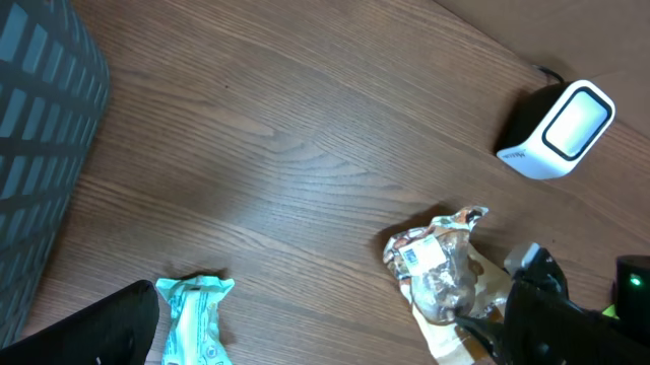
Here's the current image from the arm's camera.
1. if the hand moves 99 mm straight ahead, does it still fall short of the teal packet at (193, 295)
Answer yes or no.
Yes.
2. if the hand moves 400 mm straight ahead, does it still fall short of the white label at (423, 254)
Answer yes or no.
No.
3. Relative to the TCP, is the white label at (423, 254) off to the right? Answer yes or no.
Yes.
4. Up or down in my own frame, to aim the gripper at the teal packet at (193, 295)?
down
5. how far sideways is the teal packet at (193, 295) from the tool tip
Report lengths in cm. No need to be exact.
14 left
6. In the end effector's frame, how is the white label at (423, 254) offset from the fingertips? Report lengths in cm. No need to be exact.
12 right, then 20 down, then 27 forward
